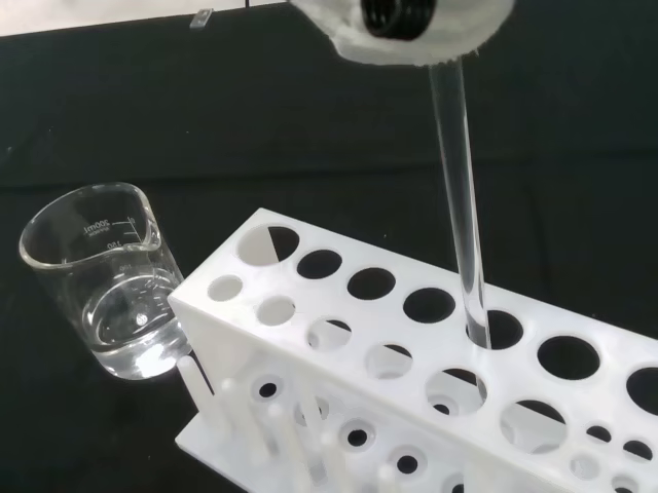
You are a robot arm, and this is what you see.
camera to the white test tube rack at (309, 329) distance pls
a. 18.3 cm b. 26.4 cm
b. 26.4 cm
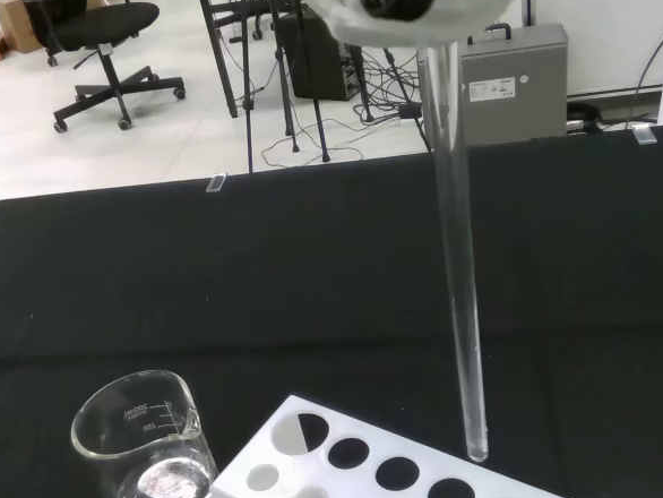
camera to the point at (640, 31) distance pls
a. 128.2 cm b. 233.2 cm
b. 233.2 cm
